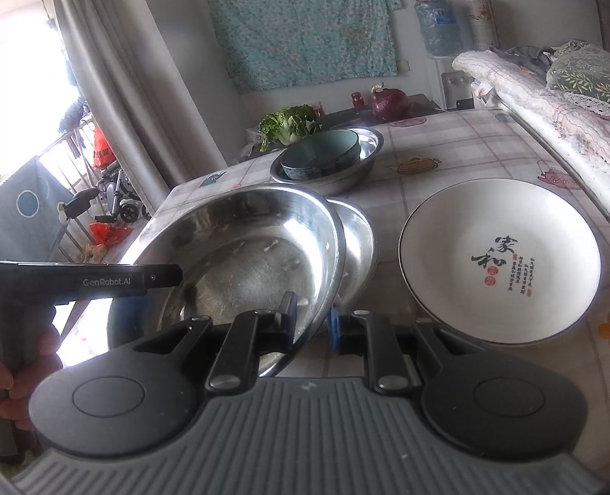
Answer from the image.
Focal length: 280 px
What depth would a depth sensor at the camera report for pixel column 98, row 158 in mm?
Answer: 1725
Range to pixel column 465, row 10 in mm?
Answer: 1259
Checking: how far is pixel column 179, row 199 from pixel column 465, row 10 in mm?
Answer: 2061
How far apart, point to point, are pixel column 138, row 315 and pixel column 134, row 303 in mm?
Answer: 10
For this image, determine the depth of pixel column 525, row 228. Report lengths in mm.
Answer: 215
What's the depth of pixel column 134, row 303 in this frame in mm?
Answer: 179
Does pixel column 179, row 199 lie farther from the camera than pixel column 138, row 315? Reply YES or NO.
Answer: YES
